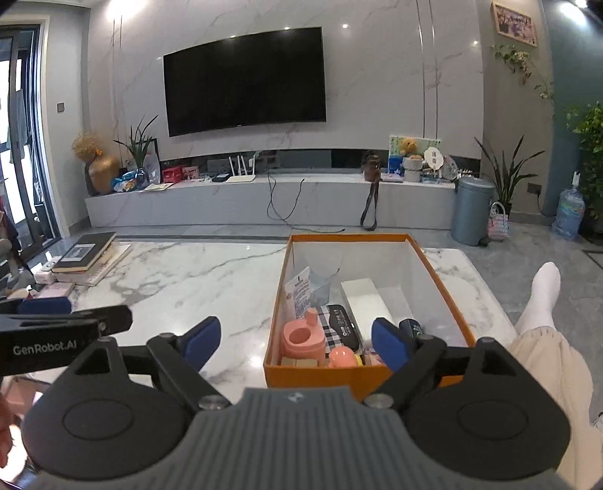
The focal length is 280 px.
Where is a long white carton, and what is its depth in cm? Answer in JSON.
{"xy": [367, 305], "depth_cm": 43.2}
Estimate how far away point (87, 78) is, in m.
1.749
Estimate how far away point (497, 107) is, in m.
1.478
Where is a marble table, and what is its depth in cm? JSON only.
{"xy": [181, 279], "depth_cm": 58.8}
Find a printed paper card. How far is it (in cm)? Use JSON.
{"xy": [299, 292], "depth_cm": 37.6}
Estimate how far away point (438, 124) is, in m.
1.644
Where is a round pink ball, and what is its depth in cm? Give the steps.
Pixel: (341, 356)
Edges: (328, 357), (355, 356)
Span in pixels = √((355 − 328)² + (357 − 356)²) = 27 px
Actual span ≈ 2.6 cm
Distance = focal length × actual span / span in pixels = 280 × 2.6 / 27 = 27.0 cm
